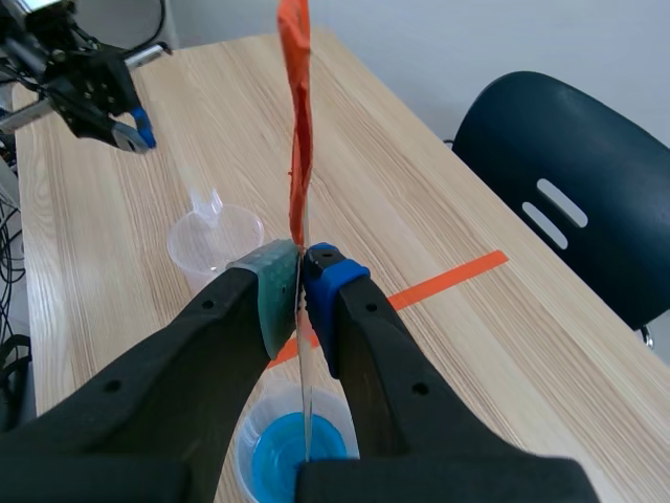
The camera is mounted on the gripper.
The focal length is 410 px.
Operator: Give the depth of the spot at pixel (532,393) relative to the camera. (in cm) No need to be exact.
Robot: approx. 42 cm
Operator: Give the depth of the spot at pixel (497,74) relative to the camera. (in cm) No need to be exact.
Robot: approx. 93 cm
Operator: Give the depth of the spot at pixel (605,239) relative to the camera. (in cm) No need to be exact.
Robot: approx. 58 cm
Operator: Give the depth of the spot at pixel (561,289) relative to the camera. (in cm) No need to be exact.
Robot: approx. 50 cm
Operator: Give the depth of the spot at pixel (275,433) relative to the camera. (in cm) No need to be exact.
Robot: approx. 35 cm
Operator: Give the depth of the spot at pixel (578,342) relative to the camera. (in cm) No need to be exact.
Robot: approx. 46 cm
